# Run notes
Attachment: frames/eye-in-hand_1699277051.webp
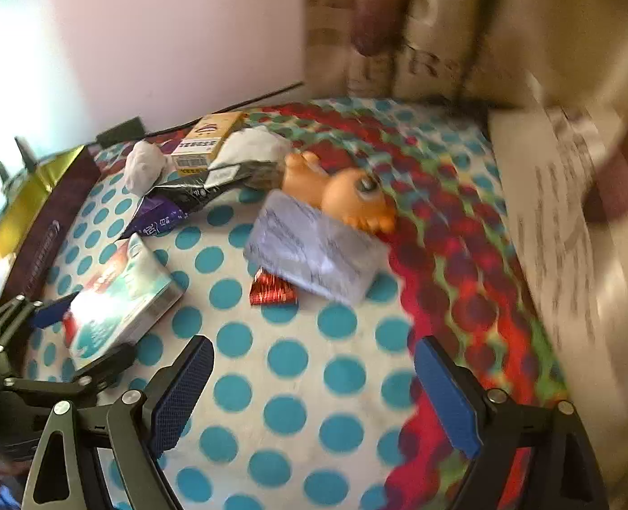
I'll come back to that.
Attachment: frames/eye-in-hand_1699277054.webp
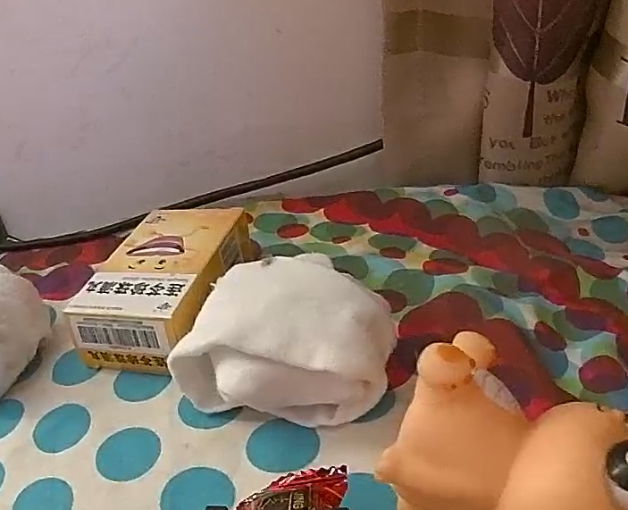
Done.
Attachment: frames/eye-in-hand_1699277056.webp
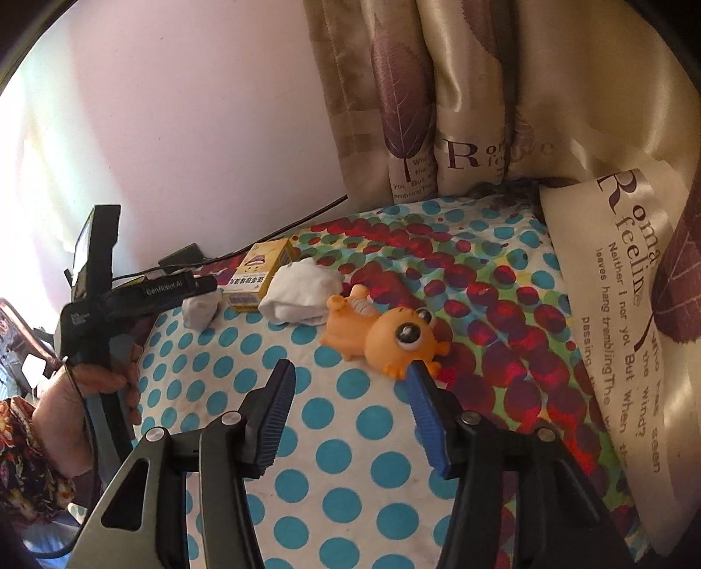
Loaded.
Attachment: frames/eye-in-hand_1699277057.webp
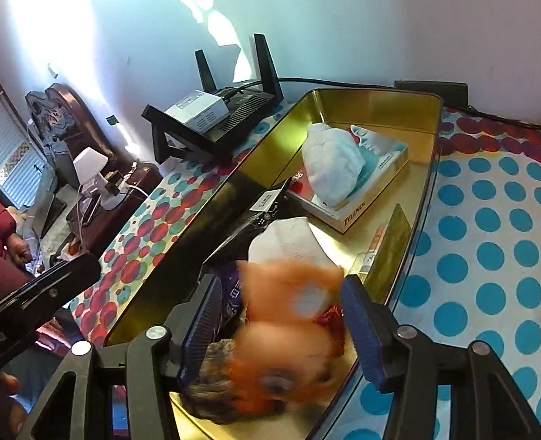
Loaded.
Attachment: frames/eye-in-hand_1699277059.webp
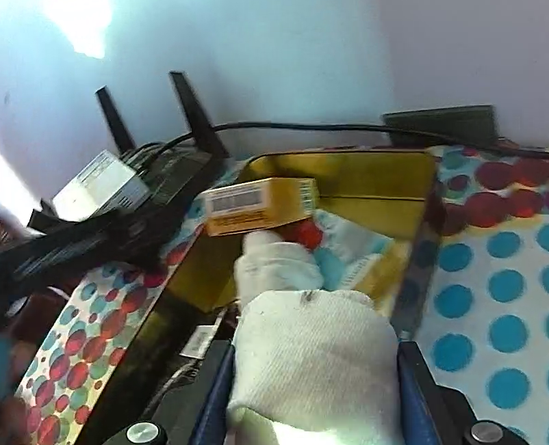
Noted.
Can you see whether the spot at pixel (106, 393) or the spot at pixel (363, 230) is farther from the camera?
It would be the spot at pixel (363, 230).
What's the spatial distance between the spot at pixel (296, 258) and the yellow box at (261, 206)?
The distance is about 1.5 inches.
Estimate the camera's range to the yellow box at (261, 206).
10.0 inches or so.
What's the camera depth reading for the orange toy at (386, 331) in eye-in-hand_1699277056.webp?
The depth is 6.1 inches.
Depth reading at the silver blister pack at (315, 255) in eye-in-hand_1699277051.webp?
About 6.3 inches from the camera.
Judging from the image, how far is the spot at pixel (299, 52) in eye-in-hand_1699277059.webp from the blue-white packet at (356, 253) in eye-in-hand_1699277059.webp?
My estimate is 7.5 inches.
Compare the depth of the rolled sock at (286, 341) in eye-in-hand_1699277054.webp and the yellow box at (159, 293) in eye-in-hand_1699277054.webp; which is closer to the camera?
The rolled sock is nearer the lens.
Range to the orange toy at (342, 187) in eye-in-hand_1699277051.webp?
Close to 6.7 inches.
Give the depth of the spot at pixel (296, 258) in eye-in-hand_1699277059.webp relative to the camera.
Estimated at 9.4 inches.
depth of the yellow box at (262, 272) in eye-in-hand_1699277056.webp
Roughly 10.3 inches from the viewpoint.
